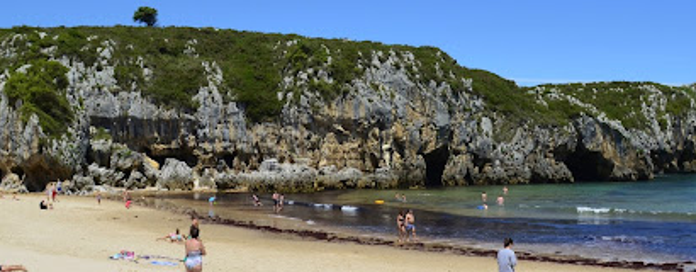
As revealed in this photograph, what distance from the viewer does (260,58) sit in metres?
62.9

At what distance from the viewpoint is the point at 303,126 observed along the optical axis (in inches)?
2283

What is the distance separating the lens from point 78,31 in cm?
5752

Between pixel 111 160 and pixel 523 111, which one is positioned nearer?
pixel 111 160

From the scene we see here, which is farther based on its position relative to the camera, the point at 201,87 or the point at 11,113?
the point at 201,87

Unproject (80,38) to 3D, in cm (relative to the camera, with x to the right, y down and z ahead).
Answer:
(-2099, -766, 5557)

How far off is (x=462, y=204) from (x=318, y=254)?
2224cm

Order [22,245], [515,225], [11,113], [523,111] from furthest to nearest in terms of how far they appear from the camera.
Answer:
[523,111], [11,113], [515,225], [22,245]

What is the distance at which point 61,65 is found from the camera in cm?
5113

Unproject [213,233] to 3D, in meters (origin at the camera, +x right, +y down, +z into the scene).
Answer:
(-5.53, 4.00, 28.88)

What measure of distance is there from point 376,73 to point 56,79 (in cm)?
2534

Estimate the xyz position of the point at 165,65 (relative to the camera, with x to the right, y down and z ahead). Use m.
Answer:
(-14.69, -5.67, 56.95)

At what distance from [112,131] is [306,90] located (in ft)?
51.4

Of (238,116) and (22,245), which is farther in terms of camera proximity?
(238,116)

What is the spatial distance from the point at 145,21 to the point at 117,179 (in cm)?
3448

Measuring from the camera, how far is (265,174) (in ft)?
182

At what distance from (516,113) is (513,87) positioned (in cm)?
906

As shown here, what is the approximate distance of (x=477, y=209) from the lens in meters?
40.8

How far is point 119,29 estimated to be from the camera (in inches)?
2419

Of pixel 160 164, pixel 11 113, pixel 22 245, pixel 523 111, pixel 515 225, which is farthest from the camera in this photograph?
pixel 523 111

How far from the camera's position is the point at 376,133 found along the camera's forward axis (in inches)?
2316

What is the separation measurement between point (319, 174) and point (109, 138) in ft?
53.4

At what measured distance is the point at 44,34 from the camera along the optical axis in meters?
55.0
